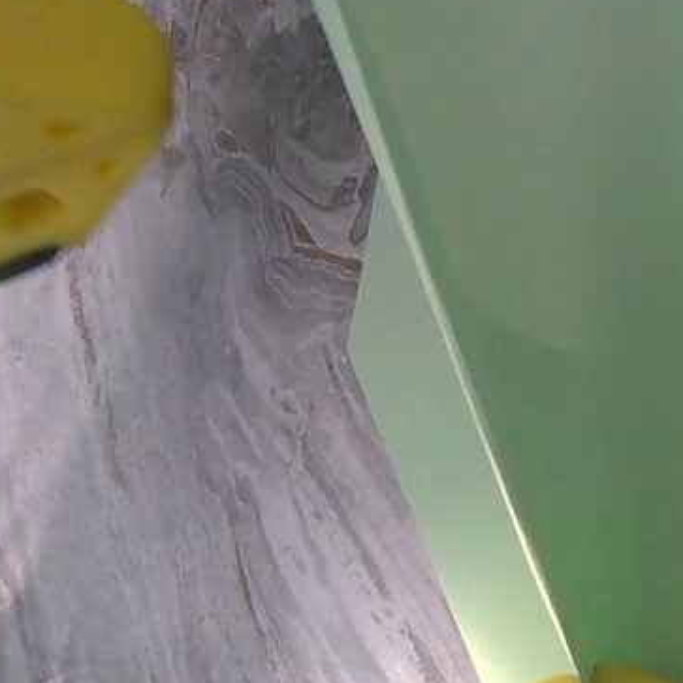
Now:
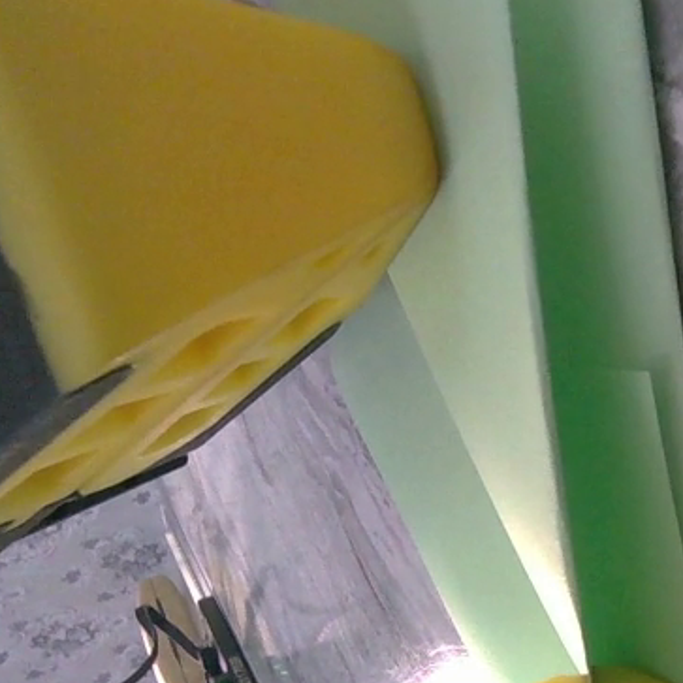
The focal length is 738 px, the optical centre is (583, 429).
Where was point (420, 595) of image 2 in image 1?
[330, 618]
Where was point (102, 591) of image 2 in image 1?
out of view
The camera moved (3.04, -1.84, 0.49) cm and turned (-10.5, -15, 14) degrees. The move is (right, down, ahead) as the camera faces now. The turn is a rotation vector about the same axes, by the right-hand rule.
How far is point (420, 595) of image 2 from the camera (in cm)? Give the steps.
Same point in image 1: (330, 618)
Lens distortion: small
Corrected for the turn = (330, 618) rotated by (10.5, 15, -14) degrees = (568, 503)
Disparity in x = 568 - 420 = 148 px
Pixels from centre = 568 - 583 = -15 px
Depth = (focal length * move right - pixels from centre * move ahead) / disparity = (738 * 3.04 - (-15) * 0.49) / 148 = (2243.52 - (-7.35)) / 148 = 2250.87 / 148 = 15.2 cm
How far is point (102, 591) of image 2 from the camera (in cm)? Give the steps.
Same point in image 1: out of view, so can't triangulate
Estimated depth ≈ 64.5 cm
